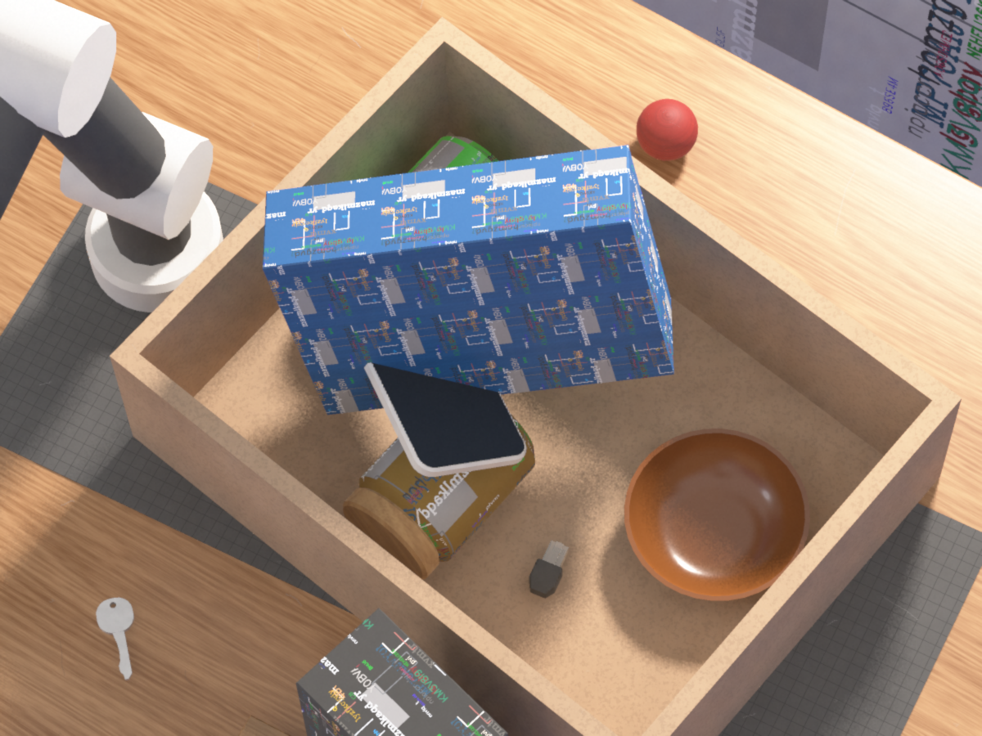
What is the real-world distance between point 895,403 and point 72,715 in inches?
20.73

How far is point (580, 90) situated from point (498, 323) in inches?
11.33

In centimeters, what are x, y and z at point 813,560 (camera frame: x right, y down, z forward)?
(18.4, 11.0, 191.1)

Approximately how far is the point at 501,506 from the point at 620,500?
0.241 ft

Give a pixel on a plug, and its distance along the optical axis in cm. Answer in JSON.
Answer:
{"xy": [548, 570], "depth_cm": 202.2}

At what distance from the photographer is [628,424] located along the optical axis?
81.70 inches

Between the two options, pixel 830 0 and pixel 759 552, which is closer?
pixel 759 552

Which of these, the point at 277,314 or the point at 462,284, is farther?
the point at 277,314

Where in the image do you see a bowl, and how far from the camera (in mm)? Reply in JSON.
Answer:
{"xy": [716, 514], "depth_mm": 2045}

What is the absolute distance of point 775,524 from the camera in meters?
2.038

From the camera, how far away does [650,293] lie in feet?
6.291

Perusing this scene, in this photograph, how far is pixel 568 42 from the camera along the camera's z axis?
7.194 feet

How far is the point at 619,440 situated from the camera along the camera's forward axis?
207.1cm

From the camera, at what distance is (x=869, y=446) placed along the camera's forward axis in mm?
2066

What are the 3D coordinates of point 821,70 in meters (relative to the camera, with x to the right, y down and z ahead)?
(0.255, -0.229, 2.582)

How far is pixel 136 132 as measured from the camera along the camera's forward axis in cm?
192.0

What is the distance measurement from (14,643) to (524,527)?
31.8cm

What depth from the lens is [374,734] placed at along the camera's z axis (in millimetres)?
1833

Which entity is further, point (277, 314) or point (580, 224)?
point (277, 314)
